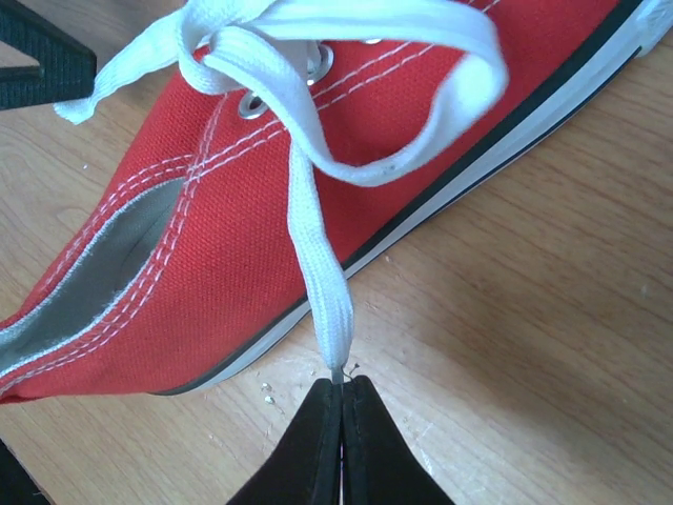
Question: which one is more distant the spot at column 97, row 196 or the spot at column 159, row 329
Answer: spot at column 97, row 196

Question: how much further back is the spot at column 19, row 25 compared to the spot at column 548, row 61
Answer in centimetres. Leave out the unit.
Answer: 4.7

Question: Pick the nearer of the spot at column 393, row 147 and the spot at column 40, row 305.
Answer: spot at column 393, row 147

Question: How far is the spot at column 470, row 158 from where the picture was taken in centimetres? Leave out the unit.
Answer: 9.5

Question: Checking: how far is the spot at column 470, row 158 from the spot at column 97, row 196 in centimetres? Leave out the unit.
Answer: 16.7

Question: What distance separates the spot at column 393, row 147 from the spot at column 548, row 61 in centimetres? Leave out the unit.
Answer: 3.7

